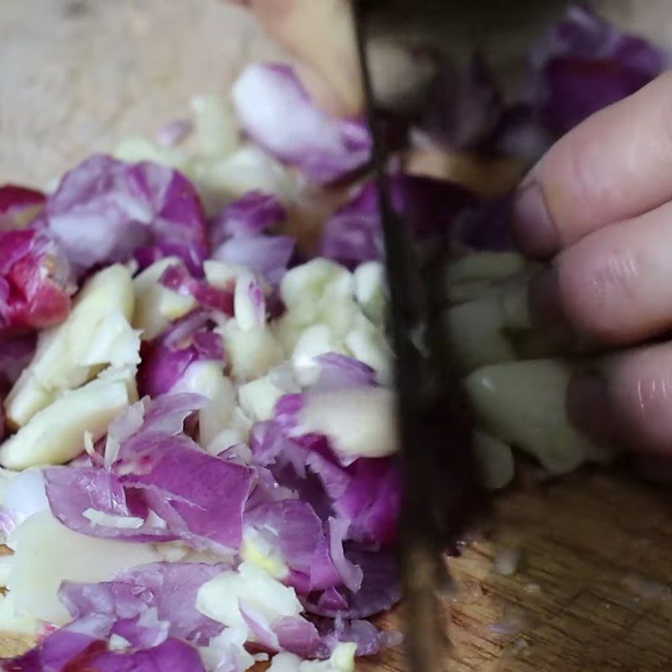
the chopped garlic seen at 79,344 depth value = 25.7 centimeters
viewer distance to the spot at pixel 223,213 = 28.2 centimeters
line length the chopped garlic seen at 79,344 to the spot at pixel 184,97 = 7.3 centimeters
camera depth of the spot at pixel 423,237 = 27.6 centimeters
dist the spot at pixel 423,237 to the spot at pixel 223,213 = 3.6 centimeters
